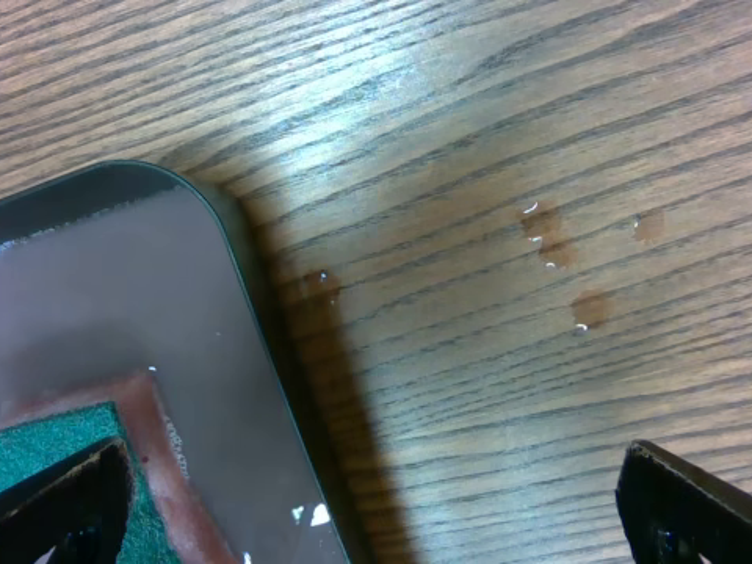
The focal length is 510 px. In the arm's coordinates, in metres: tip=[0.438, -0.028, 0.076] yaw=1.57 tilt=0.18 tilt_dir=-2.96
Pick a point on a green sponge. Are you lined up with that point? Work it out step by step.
Green sponge: at (18, 451)
Going straight down, the gripper lands at: (381, 323)
Error right in the image ~ -0.118 m
Error up in the image ~ -0.038 m
Image right, in the arm's axes = (cos(yaw), sin(yaw)) = (cos(1.57), sin(1.57)) = (0.001, 1.000)
Image up, in the arm's axes = (-sin(yaw), cos(yaw)) = (-1.000, 0.001)
Move = error right * image right + error up * image up = -0.118 * (0.001, 1.000) + (-0.038) * (-1.000, 0.001) = (0.038, -0.118) m
Target = tip + move = (0.438, -0.028) + (0.038, -0.118) = (0.476, -0.146) m
Length of the move = sqrt(0.038**2 + (-0.118)**2) = 0.124 m
Lined up (within 0.02 m)? 0.124 >= 0.02, so no
